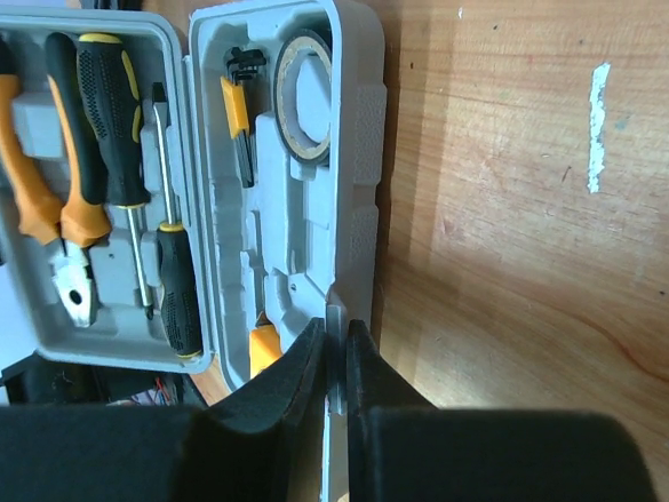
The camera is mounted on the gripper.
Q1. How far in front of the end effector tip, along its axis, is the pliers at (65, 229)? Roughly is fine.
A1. About 10 centimetres.

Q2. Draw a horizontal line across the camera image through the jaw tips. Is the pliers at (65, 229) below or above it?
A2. Above.

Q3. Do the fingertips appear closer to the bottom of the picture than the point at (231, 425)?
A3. No.

